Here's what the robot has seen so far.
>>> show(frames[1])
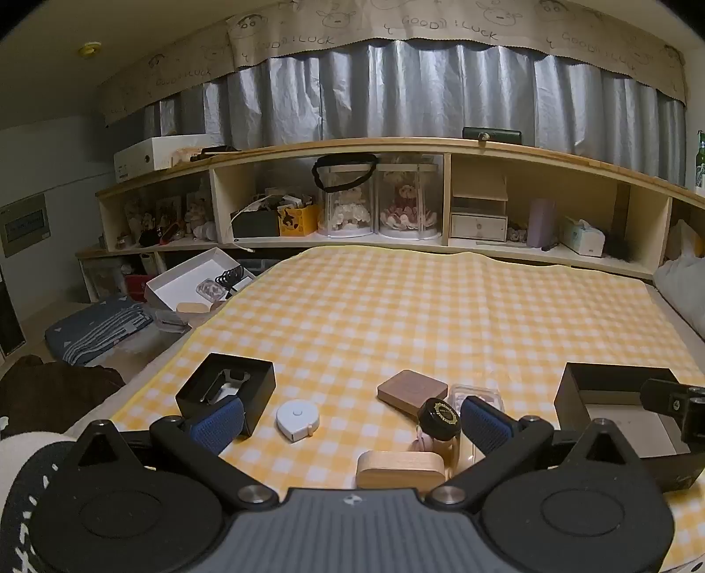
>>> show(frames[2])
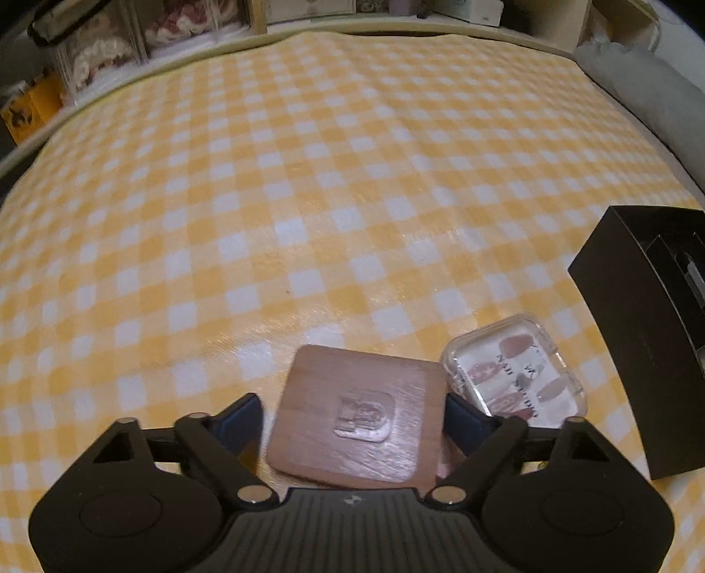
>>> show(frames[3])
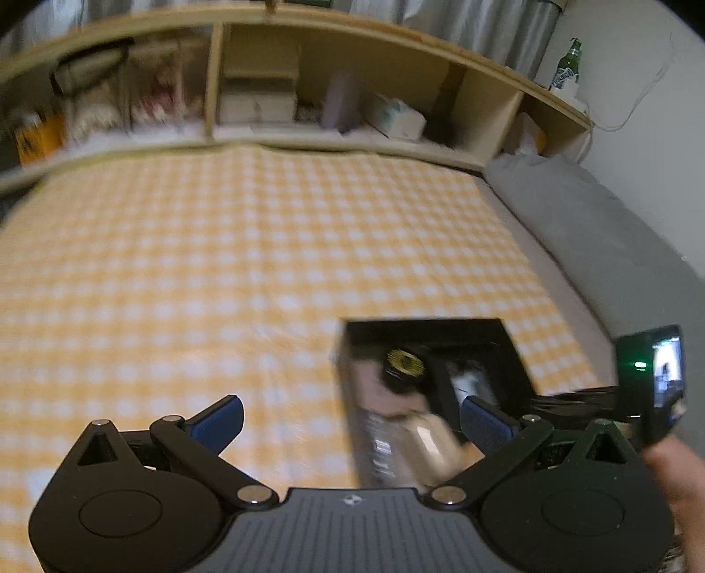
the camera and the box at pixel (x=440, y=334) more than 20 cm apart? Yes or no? yes
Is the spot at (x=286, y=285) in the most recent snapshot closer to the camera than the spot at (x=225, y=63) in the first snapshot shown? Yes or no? yes
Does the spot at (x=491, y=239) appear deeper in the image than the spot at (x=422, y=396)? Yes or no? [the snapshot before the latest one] yes
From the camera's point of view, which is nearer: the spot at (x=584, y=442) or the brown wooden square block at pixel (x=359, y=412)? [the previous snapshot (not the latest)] the spot at (x=584, y=442)
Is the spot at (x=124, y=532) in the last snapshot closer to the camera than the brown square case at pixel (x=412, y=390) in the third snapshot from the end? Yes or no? yes
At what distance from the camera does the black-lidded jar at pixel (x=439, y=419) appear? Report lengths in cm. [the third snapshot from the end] 31.3 cm
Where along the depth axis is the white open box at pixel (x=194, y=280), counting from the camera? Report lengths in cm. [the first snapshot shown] 86.9 cm
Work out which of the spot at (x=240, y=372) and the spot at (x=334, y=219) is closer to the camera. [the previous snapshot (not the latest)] the spot at (x=240, y=372)
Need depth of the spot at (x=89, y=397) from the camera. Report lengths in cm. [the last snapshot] 25.4 cm
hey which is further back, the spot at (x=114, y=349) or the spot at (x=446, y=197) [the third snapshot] the spot at (x=446, y=197)
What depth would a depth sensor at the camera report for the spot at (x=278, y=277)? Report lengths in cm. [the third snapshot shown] 41.6 cm
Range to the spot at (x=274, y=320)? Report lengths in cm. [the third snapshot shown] 37.6 cm
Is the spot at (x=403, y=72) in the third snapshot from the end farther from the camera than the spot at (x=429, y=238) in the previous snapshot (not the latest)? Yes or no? yes
